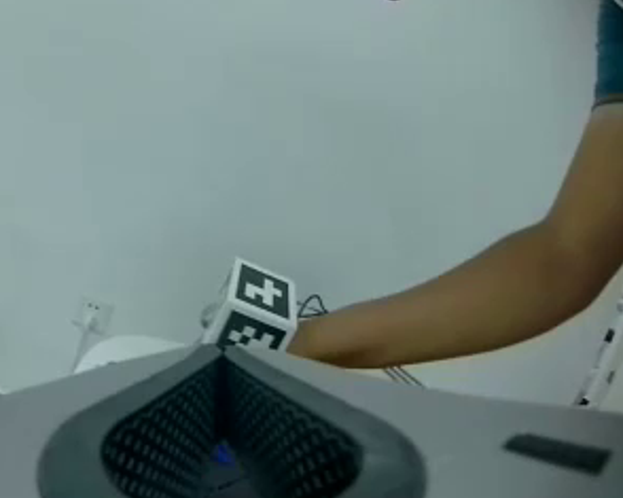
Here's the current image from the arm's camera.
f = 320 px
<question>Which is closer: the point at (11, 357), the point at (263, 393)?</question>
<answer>The point at (263, 393).</answer>
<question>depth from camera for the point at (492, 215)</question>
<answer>Roughly 1052mm.</answer>
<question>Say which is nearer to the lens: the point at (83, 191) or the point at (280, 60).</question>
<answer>The point at (83, 191).</answer>
